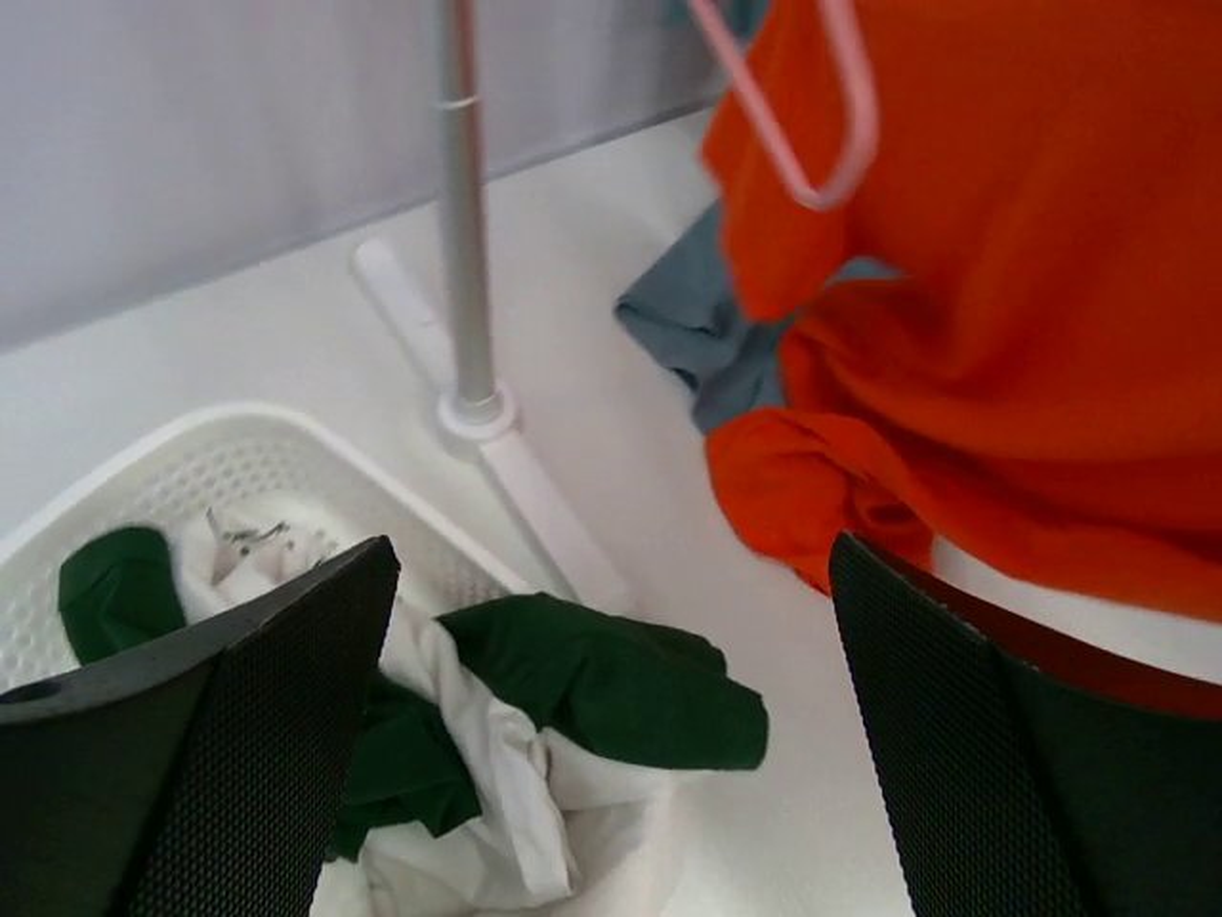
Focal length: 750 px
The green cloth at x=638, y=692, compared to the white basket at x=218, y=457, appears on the right side in the image.
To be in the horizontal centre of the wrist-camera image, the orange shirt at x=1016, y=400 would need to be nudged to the left.
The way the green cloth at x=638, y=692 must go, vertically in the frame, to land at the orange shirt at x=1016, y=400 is up.
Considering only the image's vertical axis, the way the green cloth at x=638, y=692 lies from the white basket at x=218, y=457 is down.
